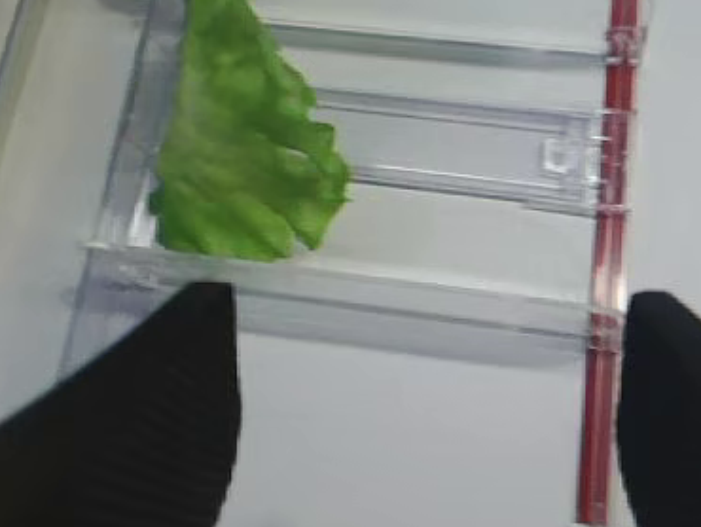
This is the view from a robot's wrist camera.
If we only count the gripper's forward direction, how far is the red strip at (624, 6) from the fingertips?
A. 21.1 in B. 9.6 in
B
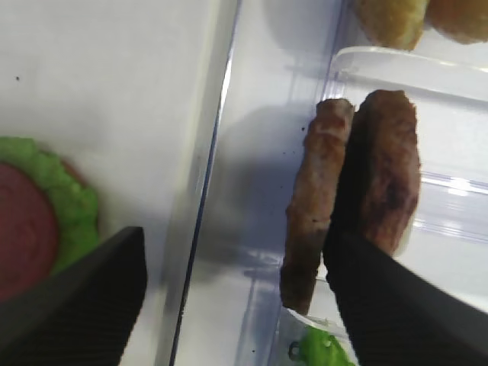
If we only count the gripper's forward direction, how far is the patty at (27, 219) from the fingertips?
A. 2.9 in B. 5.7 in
A
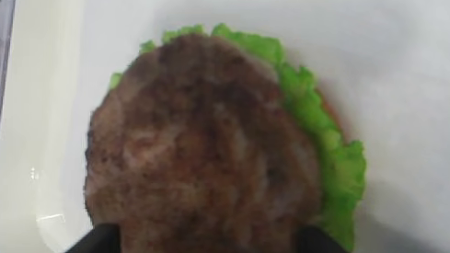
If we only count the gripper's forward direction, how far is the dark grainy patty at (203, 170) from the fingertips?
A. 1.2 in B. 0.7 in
B
